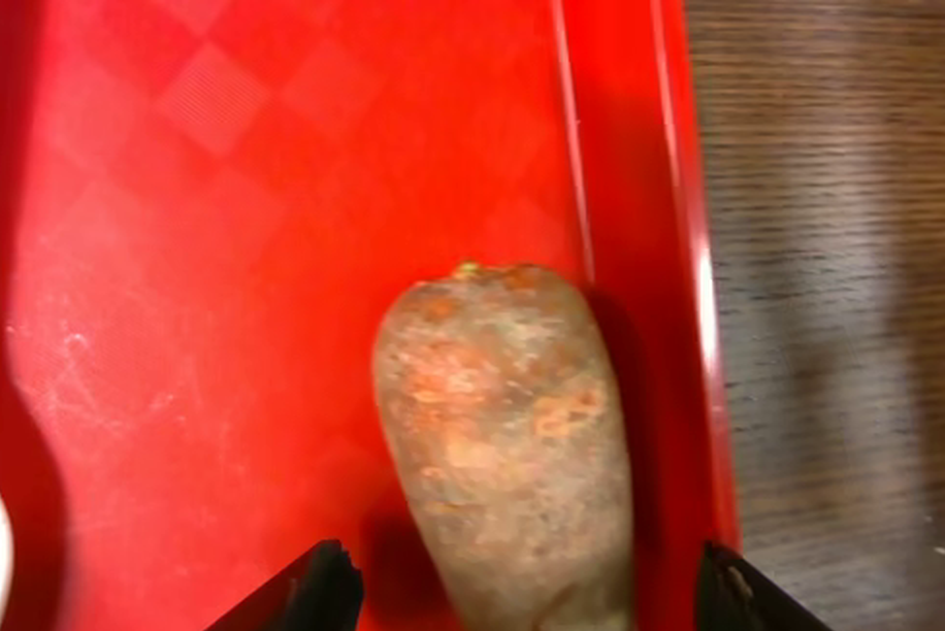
Query: Robot, is the orange-brown carrot-like stick under 0.059 meters from your finger tips?
Result: Yep
